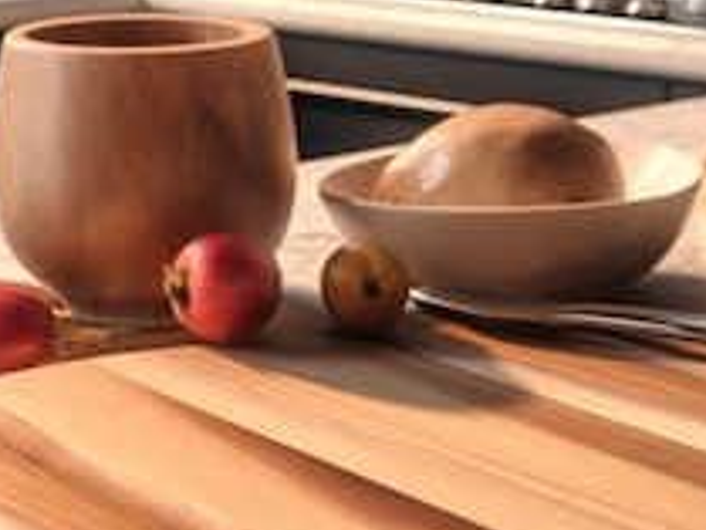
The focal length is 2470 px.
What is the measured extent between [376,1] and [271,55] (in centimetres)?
169

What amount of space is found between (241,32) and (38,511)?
0.44m

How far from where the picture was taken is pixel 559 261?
1.22 meters

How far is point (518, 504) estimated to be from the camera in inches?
34.4

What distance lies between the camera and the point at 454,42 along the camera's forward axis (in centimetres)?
276

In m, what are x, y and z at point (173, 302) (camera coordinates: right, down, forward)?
(-0.08, 0.02, 1.14)

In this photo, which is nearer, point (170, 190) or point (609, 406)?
point (609, 406)

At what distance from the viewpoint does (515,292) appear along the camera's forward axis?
1.22m

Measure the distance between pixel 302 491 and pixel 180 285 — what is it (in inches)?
10.1

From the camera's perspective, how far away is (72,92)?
1.20 meters

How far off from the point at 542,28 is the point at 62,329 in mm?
1556

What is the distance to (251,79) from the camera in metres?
1.22

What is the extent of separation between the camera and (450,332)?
1.15 meters

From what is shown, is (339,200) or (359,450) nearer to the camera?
(359,450)

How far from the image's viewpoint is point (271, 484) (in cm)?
90

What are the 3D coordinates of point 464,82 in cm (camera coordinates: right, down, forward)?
(13, -20, 277)

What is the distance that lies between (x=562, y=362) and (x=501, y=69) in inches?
65.4

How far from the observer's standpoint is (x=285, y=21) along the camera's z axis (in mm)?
2963

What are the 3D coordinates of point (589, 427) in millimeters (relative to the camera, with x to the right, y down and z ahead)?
(94, 65, 978)

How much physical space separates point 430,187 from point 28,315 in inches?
9.5
